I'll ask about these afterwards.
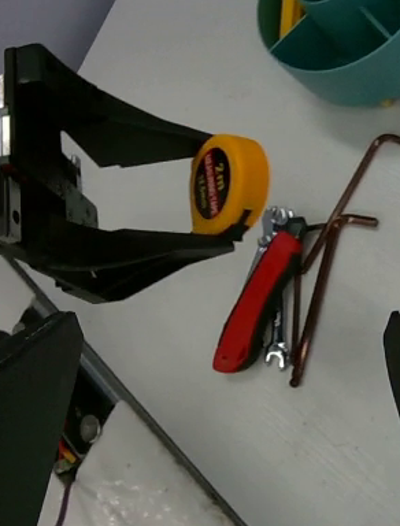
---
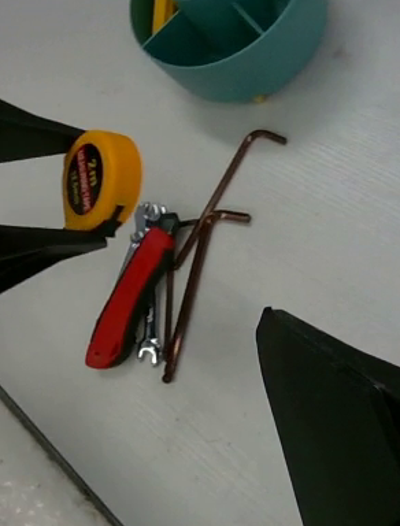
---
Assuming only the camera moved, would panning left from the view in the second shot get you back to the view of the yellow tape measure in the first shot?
Yes.
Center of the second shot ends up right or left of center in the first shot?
Right.
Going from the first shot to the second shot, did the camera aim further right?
Yes.
